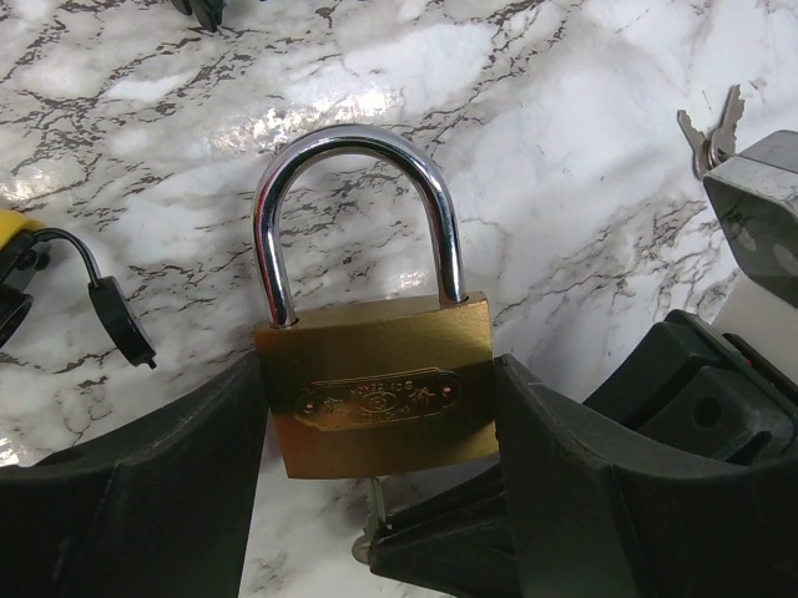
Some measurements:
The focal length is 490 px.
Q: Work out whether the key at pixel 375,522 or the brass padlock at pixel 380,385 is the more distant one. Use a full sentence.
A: Comparing the brass padlock at pixel 380,385 and the key at pixel 375,522, the more distant object is the key.
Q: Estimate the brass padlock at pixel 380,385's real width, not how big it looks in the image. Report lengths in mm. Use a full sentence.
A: The brass padlock at pixel 380,385 has a width of 53 mm.
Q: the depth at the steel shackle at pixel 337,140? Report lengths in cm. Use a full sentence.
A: The distance from the camera to the steel shackle at pixel 337,140 is 12.1 cm.
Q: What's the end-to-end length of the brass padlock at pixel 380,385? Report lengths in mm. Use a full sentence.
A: The maximum extent of the brass padlock at pixel 380,385 is roughly 100 mm.
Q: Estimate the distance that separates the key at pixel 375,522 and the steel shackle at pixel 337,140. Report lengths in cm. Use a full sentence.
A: Between the key at pixel 375,522 and the steel shackle at pixel 337,140, the distance is 12.3 cm.
